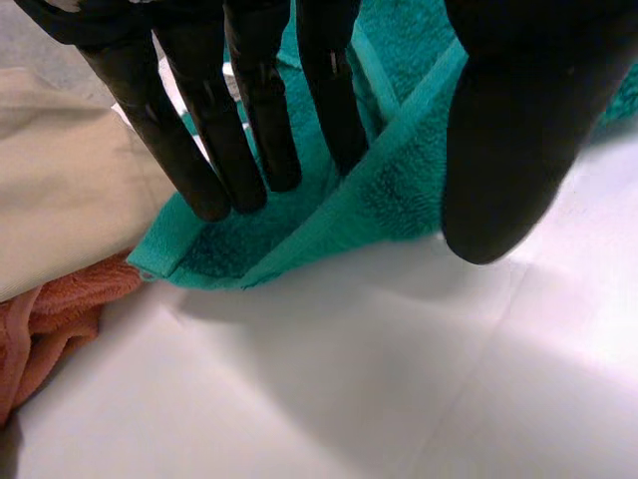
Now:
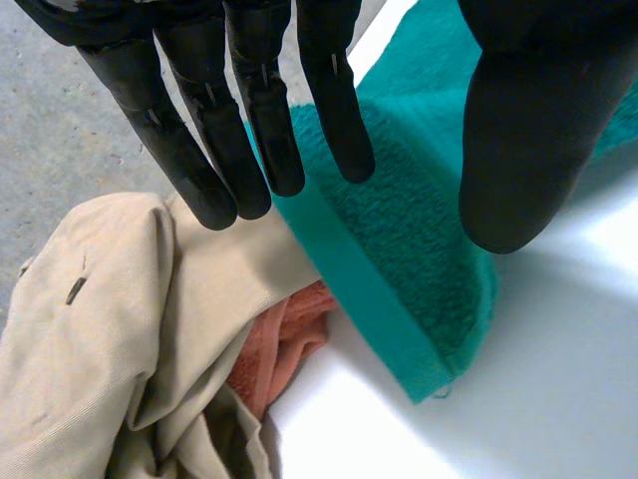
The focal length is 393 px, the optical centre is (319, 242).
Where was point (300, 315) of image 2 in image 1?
[63, 308]
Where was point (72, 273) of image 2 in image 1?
out of view
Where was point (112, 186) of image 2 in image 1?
out of view
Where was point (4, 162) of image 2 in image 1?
out of view
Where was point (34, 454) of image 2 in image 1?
out of view
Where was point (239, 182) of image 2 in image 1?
moved
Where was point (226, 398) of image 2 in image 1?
out of view
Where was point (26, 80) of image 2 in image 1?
out of view
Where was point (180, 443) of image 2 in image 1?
out of view
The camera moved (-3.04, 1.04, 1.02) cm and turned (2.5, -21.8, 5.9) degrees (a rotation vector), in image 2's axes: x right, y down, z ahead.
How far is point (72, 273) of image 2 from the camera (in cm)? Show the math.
Match in image 1: out of view, so can't triangulate
Estimated depth ≈ 24.2 cm
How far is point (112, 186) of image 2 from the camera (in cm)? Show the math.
Match in image 1: out of view, so can't triangulate
Estimated depth ≈ 50.1 cm
